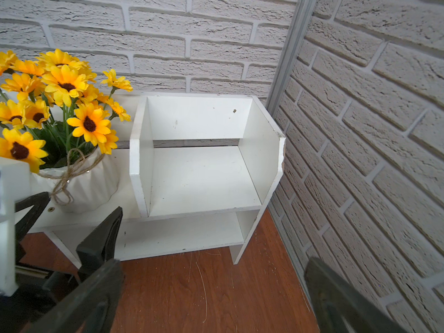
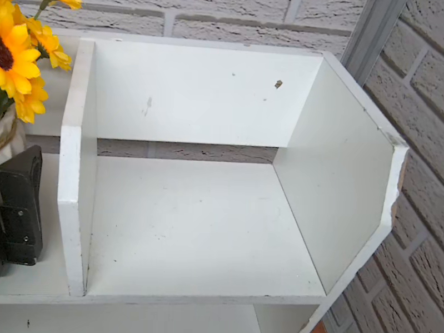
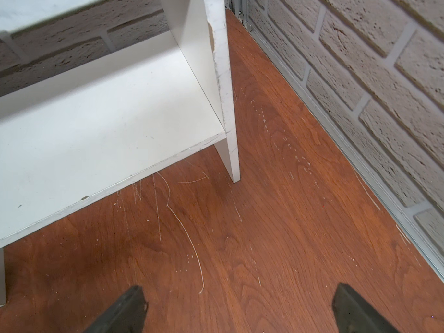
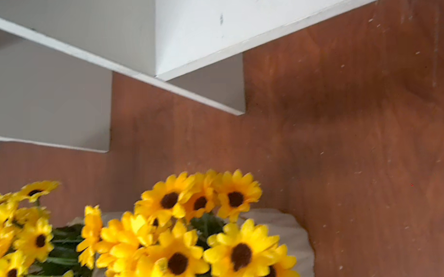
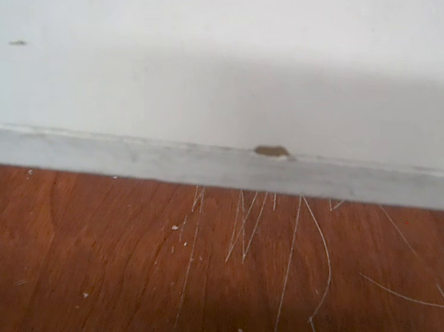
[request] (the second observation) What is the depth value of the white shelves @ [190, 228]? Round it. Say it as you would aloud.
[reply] thirty-one centimetres
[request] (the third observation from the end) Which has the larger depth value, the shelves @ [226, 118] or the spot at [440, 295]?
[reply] the spot at [440, 295]
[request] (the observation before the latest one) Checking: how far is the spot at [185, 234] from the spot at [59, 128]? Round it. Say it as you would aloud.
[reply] thirty-four centimetres
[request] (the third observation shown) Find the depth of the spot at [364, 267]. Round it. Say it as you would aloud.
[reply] twenty-five centimetres
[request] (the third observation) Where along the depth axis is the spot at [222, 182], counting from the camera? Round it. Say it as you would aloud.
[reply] thirty-one centimetres
